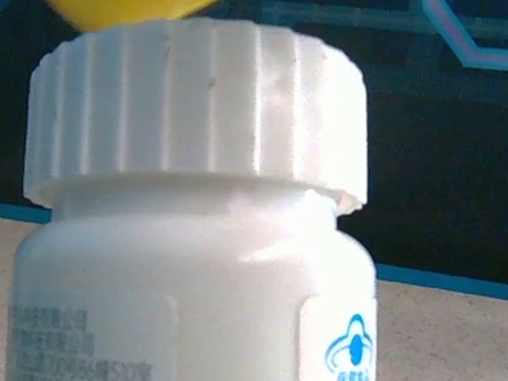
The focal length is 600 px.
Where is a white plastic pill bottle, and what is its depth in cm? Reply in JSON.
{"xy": [188, 331], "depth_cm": 5.2}
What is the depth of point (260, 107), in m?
0.055
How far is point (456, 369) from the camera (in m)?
0.433
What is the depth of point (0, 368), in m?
0.394
